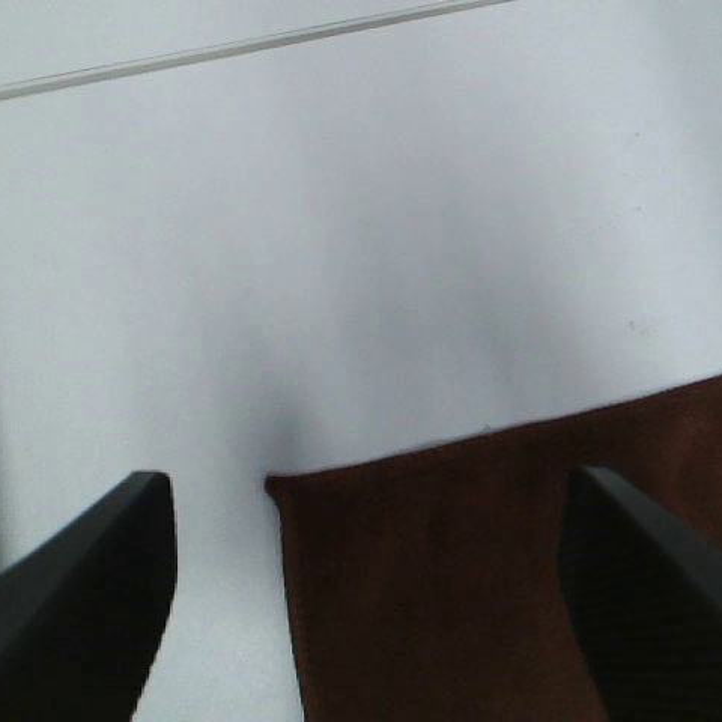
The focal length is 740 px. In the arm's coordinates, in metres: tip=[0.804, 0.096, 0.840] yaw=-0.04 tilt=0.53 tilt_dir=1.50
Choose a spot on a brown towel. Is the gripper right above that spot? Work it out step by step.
Brown towel: at (427, 615)
Going straight down, the gripper lands at: (351, 488)
Error right in the image ≈ 0.024 m
Error up in the image ≈ -0.037 m
Image right, in the arm's axes = (cos(yaw), sin(yaw)) = (cos(-0.04), sin(-0.04)) = (0.999, -0.040)
Image up, in the arm's axes = (-sin(yaw), cos(yaw)) = (0.040, 0.999)
Move = error right · image right + error up · image up = 0.024 · (0.999, -0.040) + (-0.037) · (0.040, 0.999) = (0.022, -0.038) m
Target = tip + move = (0.804, 0.096) + (0.022, -0.038) = (0.826, 0.058) m
Distance to move = √(0.022² + (-0.038)²) = 0.044 m
Lined up (within 0.02 m)? 0.044 ≥ 0.02, so no
